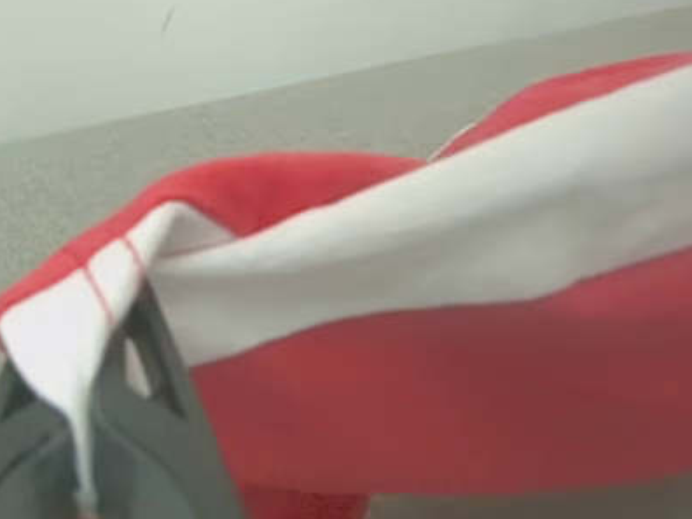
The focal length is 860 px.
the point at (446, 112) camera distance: 45 cm
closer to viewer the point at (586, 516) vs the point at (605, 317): the point at (605, 317)
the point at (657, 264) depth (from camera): 16 cm
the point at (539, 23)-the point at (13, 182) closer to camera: the point at (13, 182)
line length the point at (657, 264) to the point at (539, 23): 67 cm
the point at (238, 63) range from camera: 65 cm
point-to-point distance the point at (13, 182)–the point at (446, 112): 21 cm
